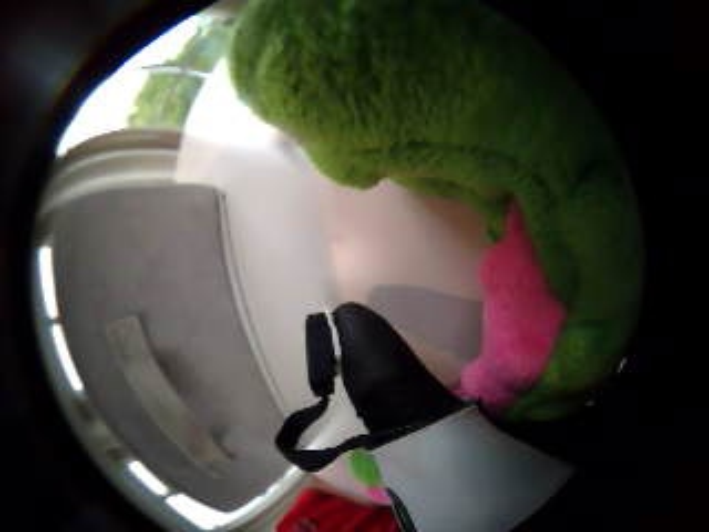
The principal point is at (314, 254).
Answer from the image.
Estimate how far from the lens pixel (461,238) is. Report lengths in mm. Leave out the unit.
58

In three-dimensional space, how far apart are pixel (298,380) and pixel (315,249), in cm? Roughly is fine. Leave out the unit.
12

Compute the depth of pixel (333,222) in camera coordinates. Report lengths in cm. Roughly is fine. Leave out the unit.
9

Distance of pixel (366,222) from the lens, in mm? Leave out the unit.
83

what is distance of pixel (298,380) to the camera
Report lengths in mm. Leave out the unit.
130

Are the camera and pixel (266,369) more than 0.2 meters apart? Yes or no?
no

